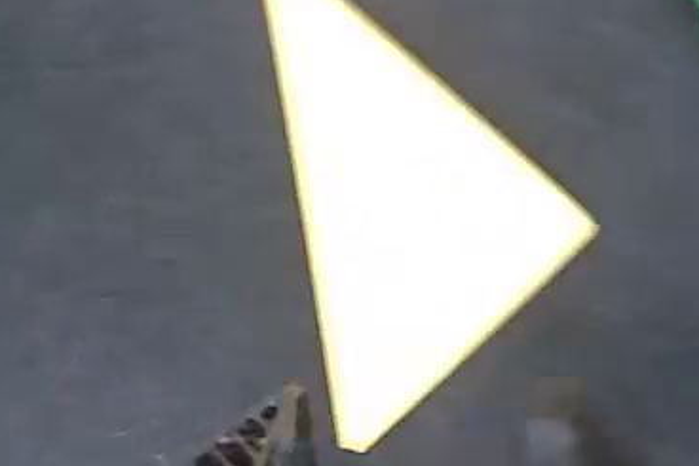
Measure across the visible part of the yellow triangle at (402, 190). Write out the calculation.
Real span ≈ 4.7 cm
Edge pixels: (301, 208), (538, 167)
Span in the image = sqrt((538 - 301)^2 + (208 - 167)^2) = 241 px
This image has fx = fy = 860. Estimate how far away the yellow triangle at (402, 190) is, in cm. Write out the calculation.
Distance = focal length * real span / span in the image = 860 * 4.7 / 241 = 16.8 cm
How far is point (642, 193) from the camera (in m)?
0.169
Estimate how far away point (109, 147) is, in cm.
16.5
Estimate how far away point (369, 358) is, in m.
0.185
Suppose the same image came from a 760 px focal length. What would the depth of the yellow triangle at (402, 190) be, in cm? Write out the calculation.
Distance = focal length * real span / span in the image = 760 * 4.7 / 241 = 14.8 cm
